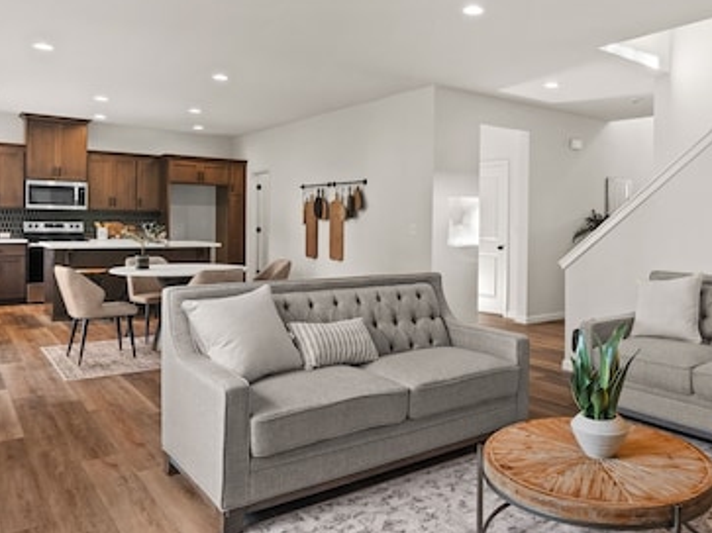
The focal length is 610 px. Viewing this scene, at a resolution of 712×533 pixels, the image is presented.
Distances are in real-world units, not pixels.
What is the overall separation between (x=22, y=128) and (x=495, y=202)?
695 cm

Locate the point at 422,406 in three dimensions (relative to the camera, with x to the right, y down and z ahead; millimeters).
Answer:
(333, 663, 2943)

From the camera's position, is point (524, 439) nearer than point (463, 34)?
Yes

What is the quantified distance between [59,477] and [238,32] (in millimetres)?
3262

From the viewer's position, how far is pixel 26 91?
7742mm

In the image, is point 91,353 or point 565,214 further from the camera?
point 565,214

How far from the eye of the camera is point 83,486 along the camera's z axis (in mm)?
3157

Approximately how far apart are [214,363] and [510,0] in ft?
9.25

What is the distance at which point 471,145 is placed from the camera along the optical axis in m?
6.52

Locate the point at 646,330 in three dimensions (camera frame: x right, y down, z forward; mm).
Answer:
(1845, 409, 3659)

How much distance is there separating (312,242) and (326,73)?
295 cm

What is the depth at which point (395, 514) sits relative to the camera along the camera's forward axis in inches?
105

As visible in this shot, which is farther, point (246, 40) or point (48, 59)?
point (48, 59)

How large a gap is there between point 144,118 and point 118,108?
33.1 inches

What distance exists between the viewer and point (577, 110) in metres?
7.27

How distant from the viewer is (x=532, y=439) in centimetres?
225

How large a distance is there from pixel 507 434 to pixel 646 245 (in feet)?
8.62

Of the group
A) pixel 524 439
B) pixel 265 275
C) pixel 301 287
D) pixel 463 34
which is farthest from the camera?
pixel 265 275

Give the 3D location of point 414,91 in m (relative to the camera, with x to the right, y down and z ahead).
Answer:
(0.66, -1.91, 6.54)

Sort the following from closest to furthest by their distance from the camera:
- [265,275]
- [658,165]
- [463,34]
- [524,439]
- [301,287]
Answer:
[524,439] → [301,287] → [463,34] → [658,165] → [265,275]

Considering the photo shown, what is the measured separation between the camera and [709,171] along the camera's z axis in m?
3.84

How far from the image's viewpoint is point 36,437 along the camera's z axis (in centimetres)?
387

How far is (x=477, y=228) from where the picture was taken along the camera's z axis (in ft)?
21.8
